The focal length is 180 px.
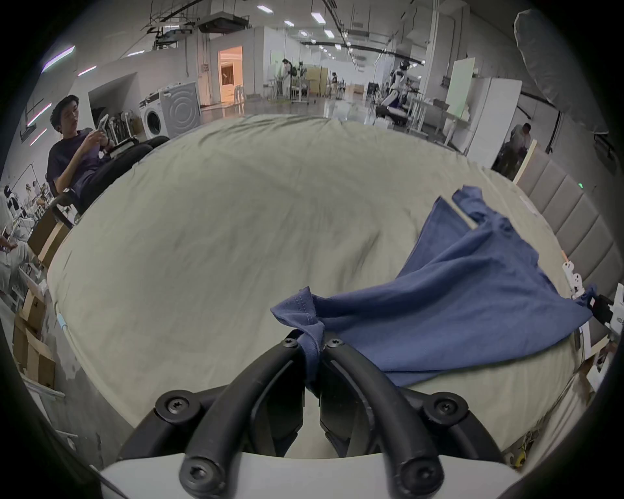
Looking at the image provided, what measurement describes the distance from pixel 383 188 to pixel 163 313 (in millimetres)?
415

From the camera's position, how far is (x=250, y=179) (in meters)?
0.338

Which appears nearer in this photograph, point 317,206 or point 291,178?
point 317,206

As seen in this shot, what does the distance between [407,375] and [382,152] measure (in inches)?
22.16

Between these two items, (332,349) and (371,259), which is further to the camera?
(371,259)

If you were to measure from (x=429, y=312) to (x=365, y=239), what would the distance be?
0.128 meters

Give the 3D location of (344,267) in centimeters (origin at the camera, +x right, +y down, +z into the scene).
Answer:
(3.9, 2.0, 21.7)

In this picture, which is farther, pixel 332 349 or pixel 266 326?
pixel 266 326

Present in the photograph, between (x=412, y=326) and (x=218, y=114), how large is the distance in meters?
5.425

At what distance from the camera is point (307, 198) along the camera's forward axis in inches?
11.96

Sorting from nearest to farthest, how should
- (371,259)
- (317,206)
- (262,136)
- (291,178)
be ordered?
(371,259)
(317,206)
(291,178)
(262,136)

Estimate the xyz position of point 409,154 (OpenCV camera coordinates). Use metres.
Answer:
(0.334, -0.328, 0.522)

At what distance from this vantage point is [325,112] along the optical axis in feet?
10.945

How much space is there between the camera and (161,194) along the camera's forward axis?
0.312m

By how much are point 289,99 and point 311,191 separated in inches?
224.19

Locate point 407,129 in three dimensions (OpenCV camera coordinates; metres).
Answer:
(1.957, -2.494, 2.947)

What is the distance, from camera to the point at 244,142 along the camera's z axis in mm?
489

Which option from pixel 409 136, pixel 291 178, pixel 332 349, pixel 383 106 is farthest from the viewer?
pixel 383 106

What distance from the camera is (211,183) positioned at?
1.084ft

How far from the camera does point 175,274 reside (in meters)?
0.196

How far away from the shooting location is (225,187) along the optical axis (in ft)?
1.049

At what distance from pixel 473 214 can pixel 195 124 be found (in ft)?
9.262

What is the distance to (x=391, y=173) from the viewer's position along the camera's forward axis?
1.305 ft
